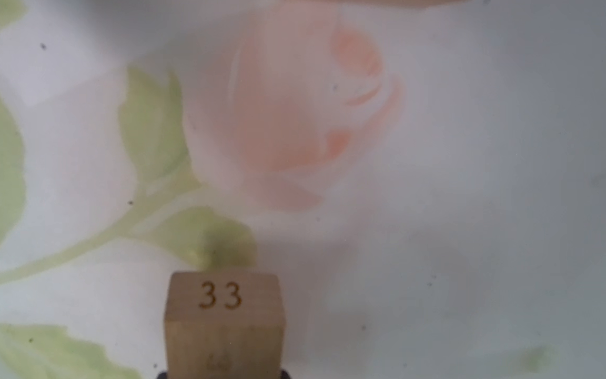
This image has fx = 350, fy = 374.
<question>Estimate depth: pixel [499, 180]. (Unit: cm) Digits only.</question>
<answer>10.4</answer>
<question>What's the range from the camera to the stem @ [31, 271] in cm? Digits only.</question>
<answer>8.3</answer>
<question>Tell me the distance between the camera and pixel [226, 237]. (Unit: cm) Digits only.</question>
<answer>9.3</answer>
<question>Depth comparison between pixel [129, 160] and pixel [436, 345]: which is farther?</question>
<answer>pixel [436, 345]</answer>
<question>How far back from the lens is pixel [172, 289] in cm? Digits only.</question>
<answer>7.6</answer>
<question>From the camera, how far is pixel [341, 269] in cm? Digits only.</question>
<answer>10.4</answer>
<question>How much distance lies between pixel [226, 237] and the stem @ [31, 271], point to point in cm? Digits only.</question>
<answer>5.5</answer>
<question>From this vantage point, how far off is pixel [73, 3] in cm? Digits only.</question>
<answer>6.6</answer>
